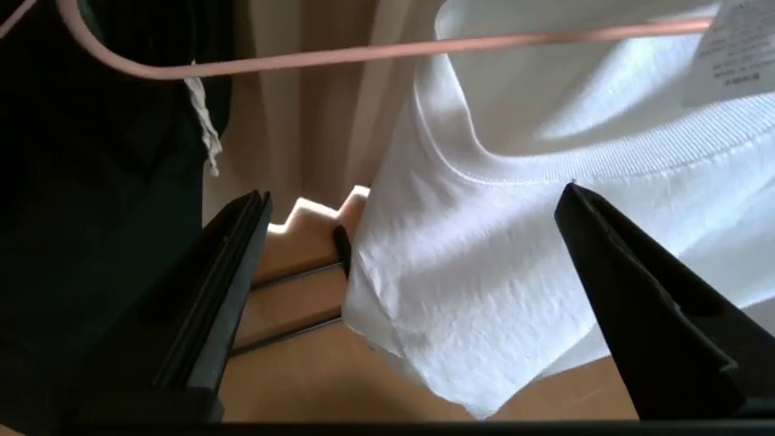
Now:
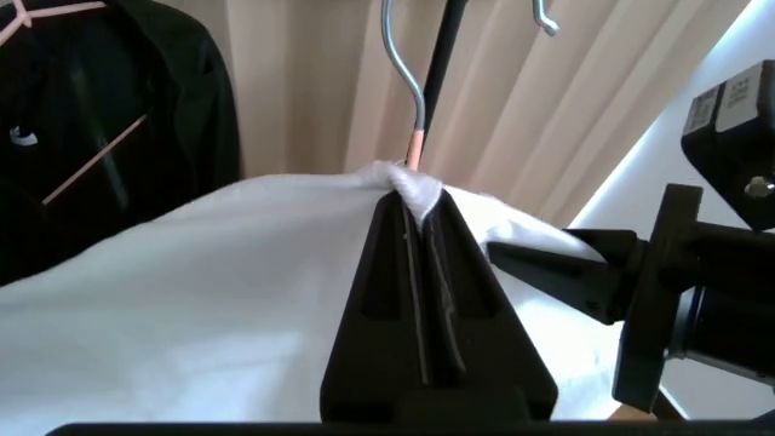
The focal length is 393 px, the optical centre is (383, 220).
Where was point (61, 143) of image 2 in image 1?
out of view
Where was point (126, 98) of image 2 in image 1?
out of view
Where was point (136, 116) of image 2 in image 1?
out of view
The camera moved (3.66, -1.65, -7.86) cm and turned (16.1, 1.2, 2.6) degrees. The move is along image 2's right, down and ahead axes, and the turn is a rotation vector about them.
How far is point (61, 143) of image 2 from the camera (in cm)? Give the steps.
Match in image 1: out of view, so can't triangulate
Estimated depth ~ 34.4 cm
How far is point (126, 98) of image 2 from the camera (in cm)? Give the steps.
Match in image 1: out of view, so can't triangulate
Estimated depth ~ 38.9 cm
